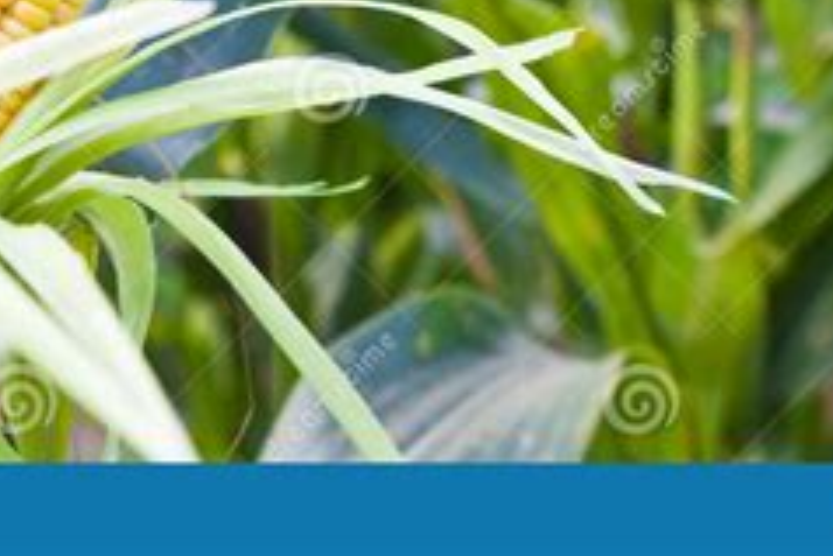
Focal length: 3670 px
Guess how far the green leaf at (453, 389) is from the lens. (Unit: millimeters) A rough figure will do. 1053 millimeters
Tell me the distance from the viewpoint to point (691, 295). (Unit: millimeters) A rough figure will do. 1193 millimeters
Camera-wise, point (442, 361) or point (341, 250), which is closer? point (442, 361)
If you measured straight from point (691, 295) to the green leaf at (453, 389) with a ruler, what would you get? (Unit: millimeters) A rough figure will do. 160 millimeters
